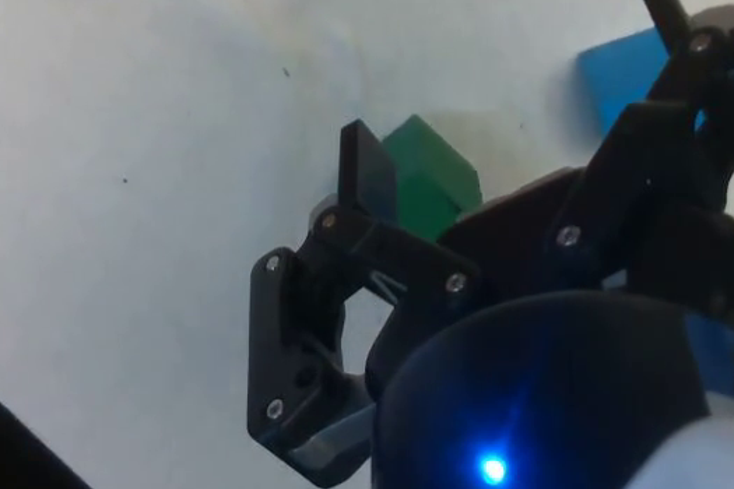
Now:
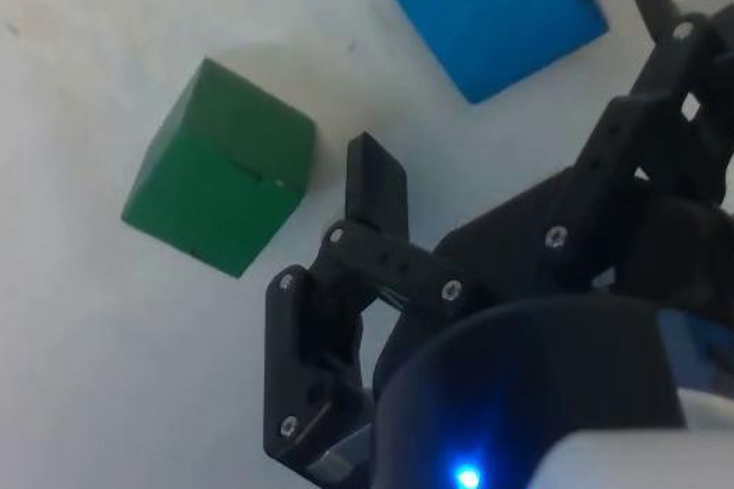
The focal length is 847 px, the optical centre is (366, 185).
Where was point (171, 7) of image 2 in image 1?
[405, 76]
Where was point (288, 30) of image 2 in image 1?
[481, 106]
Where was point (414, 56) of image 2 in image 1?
[563, 139]
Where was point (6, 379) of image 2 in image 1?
[157, 328]
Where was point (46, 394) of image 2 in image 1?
[184, 345]
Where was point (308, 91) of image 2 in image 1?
[479, 150]
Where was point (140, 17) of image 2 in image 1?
[380, 79]
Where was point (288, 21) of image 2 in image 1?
[484, 100]
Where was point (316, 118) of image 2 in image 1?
[478, 169]
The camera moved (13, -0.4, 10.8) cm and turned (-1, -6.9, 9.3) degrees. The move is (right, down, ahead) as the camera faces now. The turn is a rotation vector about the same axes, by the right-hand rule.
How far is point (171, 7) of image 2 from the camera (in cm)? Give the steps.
Same point in image 1: (405, 76)
Lens distortion: small
Without the rotation = (405, 76) rotated by (1, 6.9, -9.3) degrees = (488, 46)
Disparity in x = 488 − 171 = 317 px
Pixels from centre = 488 − 366 = 122 px
Depth = (focal length × move right − pixels from centre × move ahead) ÷ disparity = (847 × 13 − 122 × 10.8) ÷ 317 = (11011 − 1317.6) ÷ 317 = 9693.4 ÷ 317 = 30.6 cm
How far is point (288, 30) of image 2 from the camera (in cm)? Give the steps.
Same point in image 1: (481, 106)
Lens distortion: small
Without the rotation = (481, 106) rotated by (1, 6.9, -9.3) degrees = (571, 63)
Disparity in x = 571 − 288 = 283 px
Pixels from centre = 571 − 366 = 205 px
Depth = (focal length × move right − pixels from centre × move ahead) ÷ disparity = (847 × 13 − 205 × 10.8) ÷ 283 = (11011 − 2214) ÷ 283 = 8797 ÷ 283 = 31.1 cm
